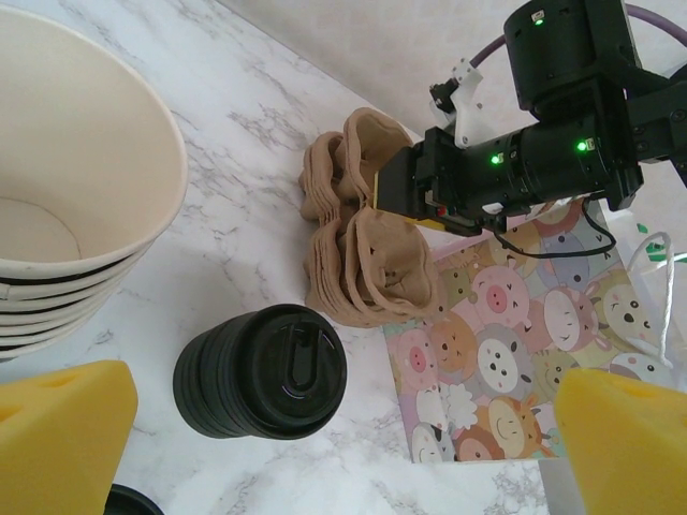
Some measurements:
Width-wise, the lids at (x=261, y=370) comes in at 7.9 centimeters.
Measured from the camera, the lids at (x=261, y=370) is 25.8 centimeters away.
